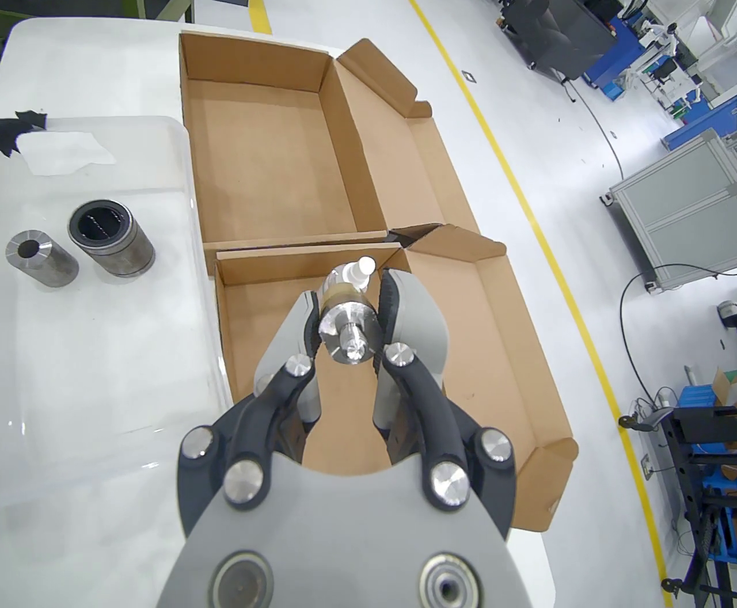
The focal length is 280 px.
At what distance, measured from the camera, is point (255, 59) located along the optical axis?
38.8 centimetres

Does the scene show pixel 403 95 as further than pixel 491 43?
No

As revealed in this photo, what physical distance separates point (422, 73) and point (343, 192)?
76.39 inches

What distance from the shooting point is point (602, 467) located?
1.319 m

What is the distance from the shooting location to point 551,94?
2743 mm

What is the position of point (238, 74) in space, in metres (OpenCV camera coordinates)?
(-0.186, -0.331, 0.399)

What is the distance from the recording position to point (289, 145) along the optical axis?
1.350 ft

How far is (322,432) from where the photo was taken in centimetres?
30.8

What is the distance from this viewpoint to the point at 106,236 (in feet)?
0.862

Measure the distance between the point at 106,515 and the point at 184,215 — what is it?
1.029 feet

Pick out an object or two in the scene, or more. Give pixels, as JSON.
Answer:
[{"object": "silver metal cylinder", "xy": [345, 334]}]

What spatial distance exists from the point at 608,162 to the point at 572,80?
136.8 centimetres

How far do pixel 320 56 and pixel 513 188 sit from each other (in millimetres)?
1729

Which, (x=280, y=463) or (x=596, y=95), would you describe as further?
(x=596, y=95)

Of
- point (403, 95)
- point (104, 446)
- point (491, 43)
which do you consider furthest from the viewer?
point (491, 43)

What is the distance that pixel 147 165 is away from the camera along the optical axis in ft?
0.950

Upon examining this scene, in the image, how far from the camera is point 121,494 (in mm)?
233

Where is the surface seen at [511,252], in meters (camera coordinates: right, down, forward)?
(0.849, -0.227, 1.520)
